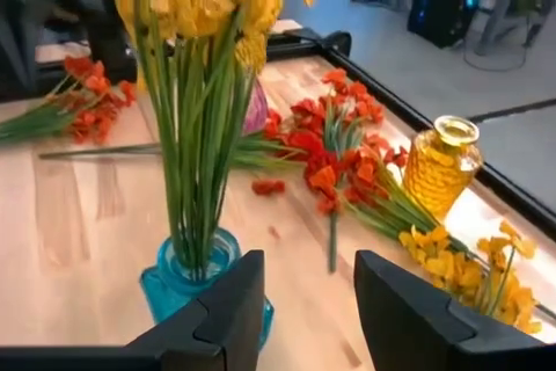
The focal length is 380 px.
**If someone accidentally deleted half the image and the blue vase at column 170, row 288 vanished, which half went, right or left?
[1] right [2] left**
2

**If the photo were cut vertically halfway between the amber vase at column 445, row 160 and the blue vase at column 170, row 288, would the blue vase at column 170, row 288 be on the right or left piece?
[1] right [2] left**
2

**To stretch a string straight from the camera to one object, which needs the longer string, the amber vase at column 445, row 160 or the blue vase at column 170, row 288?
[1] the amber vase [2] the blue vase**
1

